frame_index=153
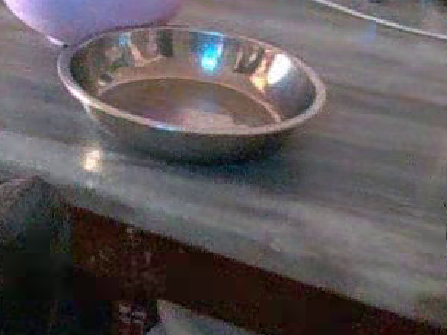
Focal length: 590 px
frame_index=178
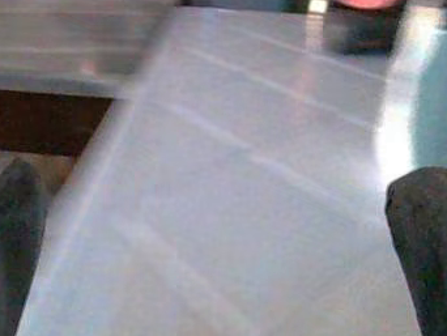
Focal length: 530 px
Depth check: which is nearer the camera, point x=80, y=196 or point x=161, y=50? point x=80, y=196
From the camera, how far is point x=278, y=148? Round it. 32 centimeters
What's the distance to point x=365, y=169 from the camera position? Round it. 30 centimeters
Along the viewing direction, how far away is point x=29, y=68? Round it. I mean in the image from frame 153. 36 centimeters
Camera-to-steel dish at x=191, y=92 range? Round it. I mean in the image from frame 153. 33 centimeters
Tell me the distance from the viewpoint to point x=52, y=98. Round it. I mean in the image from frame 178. 45 centimeters
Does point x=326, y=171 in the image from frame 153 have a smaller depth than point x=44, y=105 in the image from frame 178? yes
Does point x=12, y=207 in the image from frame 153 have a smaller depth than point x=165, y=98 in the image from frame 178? yes
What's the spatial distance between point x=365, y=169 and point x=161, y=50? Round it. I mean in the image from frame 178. 28 centimeters
